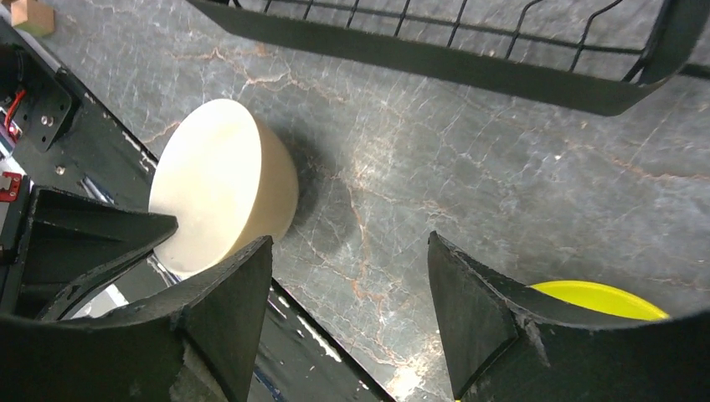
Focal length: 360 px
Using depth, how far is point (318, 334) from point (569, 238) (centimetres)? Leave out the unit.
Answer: 18.3
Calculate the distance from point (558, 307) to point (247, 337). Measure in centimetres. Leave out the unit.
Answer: 8.7
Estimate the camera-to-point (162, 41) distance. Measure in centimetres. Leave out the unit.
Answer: 33.4
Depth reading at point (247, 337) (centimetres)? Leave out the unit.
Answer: 11.3
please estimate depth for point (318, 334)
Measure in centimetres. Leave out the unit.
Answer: 27.1
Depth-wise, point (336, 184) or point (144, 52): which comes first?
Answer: point (336, 184)
